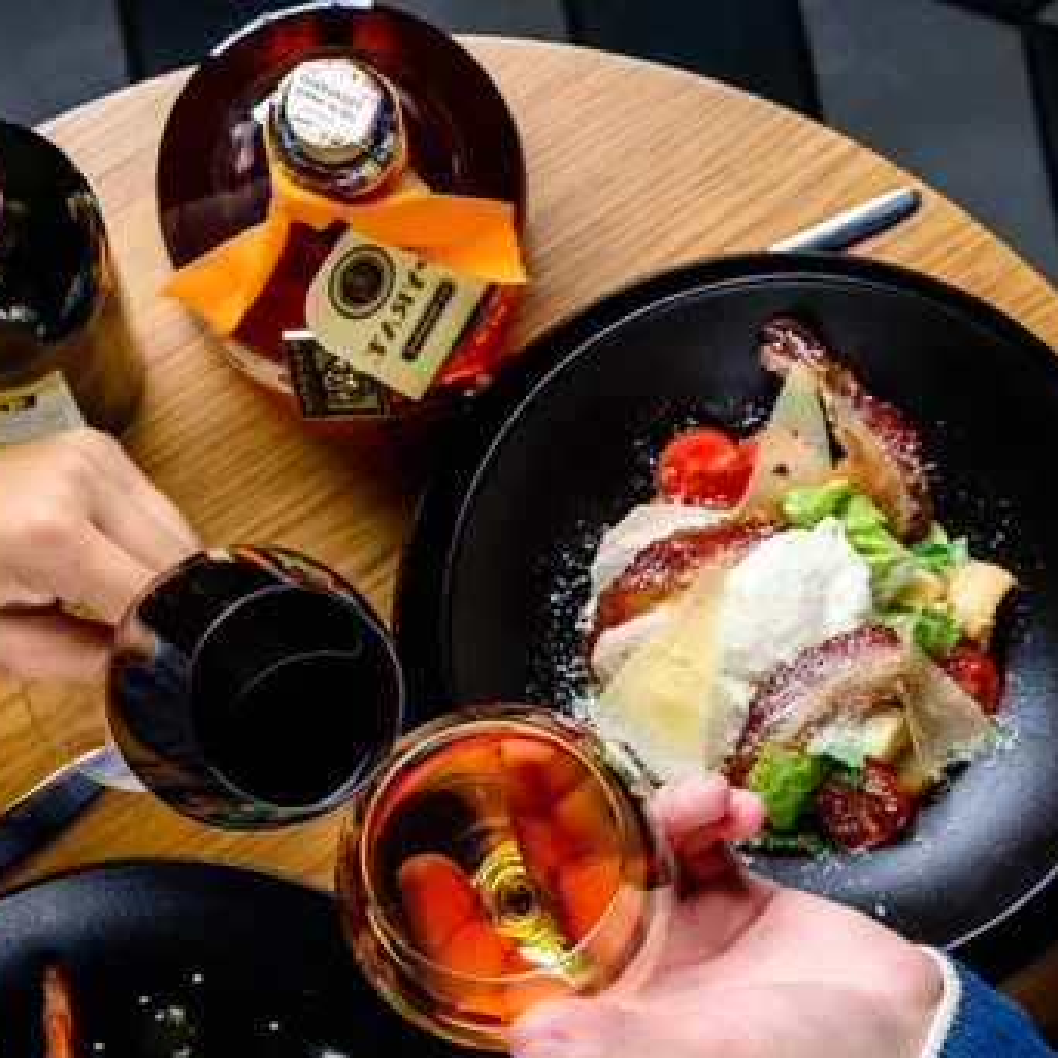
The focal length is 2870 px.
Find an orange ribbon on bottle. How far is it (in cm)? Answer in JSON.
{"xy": [385, 221], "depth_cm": 85.4}
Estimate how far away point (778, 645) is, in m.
0.948
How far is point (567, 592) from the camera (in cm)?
96.1
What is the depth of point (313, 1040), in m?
0.968
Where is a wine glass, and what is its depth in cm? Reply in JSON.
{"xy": [236, 691], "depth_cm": 85.2}
